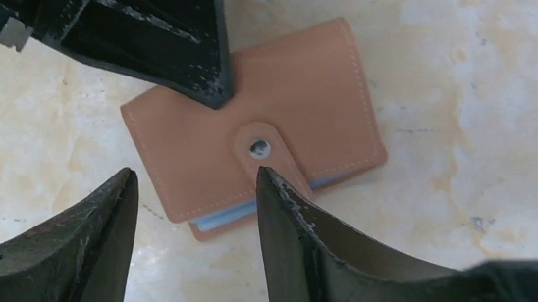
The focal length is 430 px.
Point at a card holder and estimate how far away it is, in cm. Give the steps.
Position in the image: (295, 121)
Opposite edges: (150, 177), (365, 83)
Apparent span = sqrt((365 - 150)^2 + (177 - 83)^2) = 235 px
True span ≈ 10.3 cm
Depth = focal length * true span / apparent span = 430 * 10.3 / 235 = 18.8 cm
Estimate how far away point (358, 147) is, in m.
0.188
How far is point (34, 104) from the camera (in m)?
0.222
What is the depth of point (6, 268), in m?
0.066
